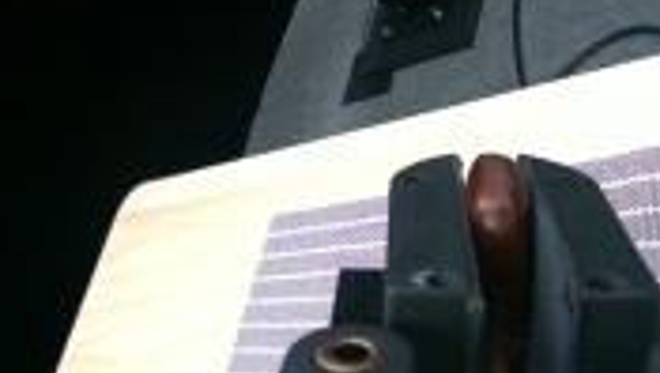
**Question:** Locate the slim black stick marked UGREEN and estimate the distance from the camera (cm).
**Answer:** No slim black stick marked UGREEN in view, so I can't say.

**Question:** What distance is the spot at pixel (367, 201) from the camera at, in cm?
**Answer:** Roughly 39.5 cm from the viewpoint.

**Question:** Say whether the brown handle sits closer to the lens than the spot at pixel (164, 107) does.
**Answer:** Yes.

